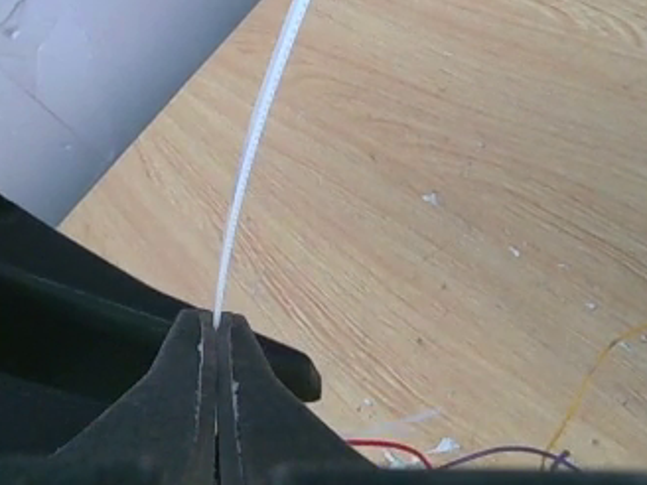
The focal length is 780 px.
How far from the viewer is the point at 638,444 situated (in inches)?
14.09

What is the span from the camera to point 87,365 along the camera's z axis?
0.533 feet

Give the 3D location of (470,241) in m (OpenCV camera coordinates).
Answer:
(0.082, -0.001, 0.453)

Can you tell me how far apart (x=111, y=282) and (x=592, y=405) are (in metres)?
0.282

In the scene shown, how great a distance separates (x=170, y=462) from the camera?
0.076 m

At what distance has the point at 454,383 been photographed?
0.414 metres

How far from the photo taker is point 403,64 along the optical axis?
551mm

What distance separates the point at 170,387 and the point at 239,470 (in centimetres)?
2.8

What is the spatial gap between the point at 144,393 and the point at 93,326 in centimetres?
6.2

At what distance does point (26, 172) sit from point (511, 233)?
45.3cm

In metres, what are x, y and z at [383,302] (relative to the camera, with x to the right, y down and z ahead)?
(0.034, 0.035, 0.460)

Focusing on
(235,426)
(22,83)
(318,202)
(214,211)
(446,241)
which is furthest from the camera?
(22,83)

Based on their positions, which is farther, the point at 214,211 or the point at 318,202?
the point at 214,211

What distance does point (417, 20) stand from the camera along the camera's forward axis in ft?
1.856

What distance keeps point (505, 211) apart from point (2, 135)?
44.3cm

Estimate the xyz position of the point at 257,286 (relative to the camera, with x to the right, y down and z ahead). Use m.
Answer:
(-0.045, 0.030, 0.516)

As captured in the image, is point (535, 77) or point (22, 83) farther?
point (22, 83)

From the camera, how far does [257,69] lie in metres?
0.633

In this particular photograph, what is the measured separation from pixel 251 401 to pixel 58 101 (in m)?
0.638

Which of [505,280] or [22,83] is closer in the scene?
[505,280]

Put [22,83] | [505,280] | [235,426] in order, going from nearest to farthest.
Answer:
[235,426]
[505,280]
[22,83]

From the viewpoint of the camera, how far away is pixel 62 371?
0.538ft

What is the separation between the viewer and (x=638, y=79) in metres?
0.451
